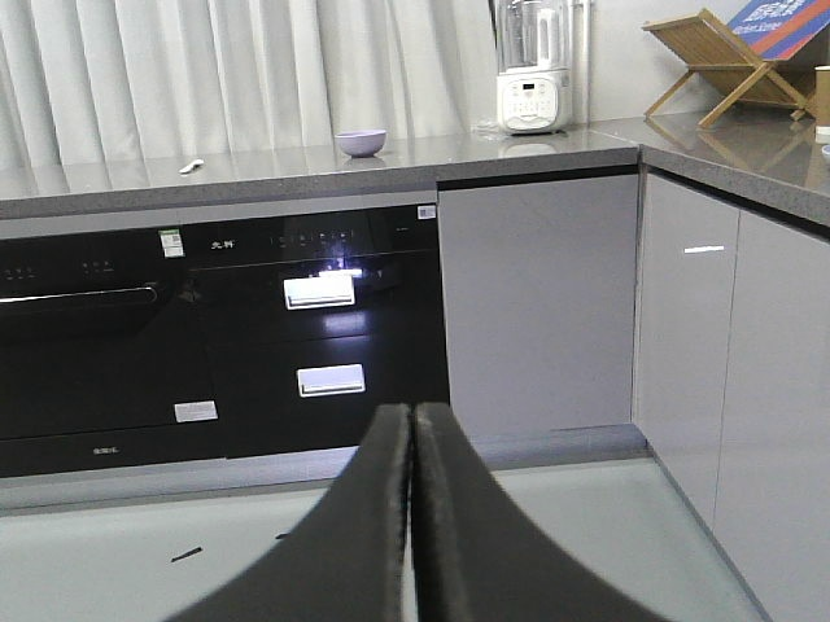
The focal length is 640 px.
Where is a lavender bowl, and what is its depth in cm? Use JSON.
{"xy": [365, 143], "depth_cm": 160.2}
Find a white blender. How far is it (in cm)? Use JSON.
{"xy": [534, 96], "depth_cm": 173.2}
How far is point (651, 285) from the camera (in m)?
1.479
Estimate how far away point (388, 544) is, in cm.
7.2
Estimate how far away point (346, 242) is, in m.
1.491
